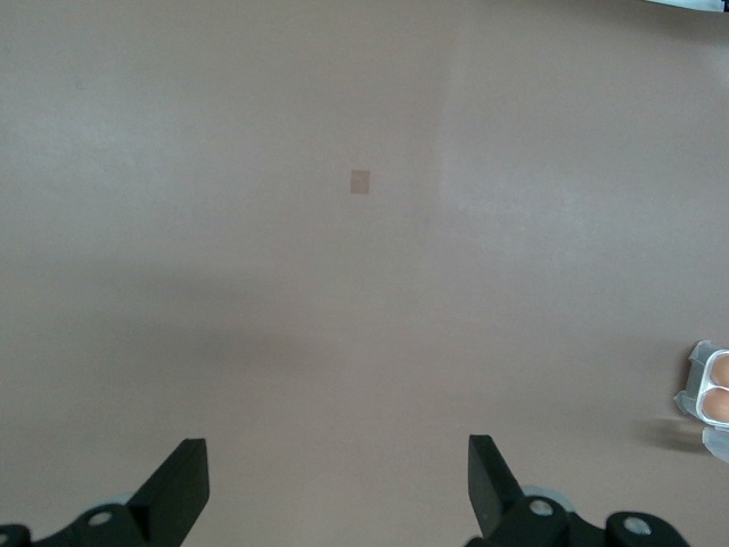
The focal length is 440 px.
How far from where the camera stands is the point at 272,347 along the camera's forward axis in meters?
0.58

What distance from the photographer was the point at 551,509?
10.1 cm

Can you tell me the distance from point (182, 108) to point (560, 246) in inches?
20.20

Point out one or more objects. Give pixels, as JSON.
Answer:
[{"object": "box", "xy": [713, 389]}]

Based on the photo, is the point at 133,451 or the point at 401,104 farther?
the point at 133,451

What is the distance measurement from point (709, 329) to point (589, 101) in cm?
34.2

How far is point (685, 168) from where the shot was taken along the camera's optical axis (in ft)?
1.85

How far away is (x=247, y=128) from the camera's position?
55.3cm

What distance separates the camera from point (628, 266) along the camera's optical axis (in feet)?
1.89

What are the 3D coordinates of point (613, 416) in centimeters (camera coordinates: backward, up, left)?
(-59.5, -18.8, -33.3)

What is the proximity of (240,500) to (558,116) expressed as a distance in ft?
2.16

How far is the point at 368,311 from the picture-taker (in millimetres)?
577

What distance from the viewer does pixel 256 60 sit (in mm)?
546

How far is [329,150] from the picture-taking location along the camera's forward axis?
557mm

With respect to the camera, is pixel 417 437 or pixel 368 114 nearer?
pixel 368 114

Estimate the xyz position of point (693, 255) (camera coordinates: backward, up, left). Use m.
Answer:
(-0.575, 0.030, -0.427)

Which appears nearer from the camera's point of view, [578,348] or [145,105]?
[145,105]

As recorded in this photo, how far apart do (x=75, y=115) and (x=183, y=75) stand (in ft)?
0.48
